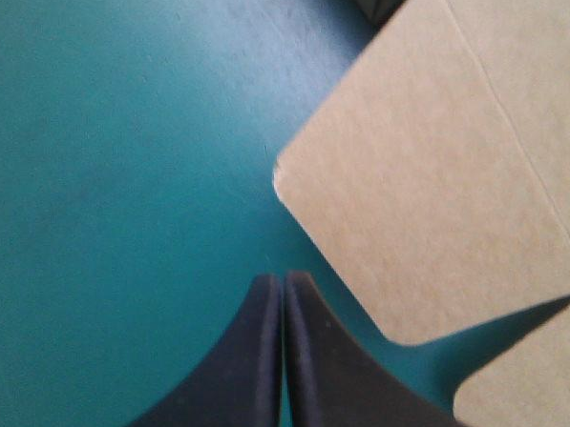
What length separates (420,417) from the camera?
2.47 inches

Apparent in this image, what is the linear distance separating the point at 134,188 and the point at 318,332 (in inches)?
9.01

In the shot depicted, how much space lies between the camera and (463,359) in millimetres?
276

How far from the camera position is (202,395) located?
0.070 m

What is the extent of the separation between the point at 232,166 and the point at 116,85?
89 mm

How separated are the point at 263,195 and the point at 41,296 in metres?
0.155

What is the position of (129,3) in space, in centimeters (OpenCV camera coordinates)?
(-9.6, -13.0, 28.5)

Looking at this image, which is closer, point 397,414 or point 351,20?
point 397,414

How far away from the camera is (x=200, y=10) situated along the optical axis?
280 millimetres

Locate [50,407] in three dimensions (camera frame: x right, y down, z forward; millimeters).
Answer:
(-148, 122, 305)

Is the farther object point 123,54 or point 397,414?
point 123,54

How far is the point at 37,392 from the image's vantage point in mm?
306

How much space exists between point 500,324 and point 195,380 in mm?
242

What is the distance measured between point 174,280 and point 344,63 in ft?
0.545

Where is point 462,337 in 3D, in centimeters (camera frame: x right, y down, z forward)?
(10.0, 7.0, 27.6)

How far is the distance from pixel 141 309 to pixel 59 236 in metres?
0.070

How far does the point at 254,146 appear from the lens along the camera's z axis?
11.08 inches

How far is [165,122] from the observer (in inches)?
11.29

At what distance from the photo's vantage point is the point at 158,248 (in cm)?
29.2

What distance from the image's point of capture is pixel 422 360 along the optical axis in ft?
0.915
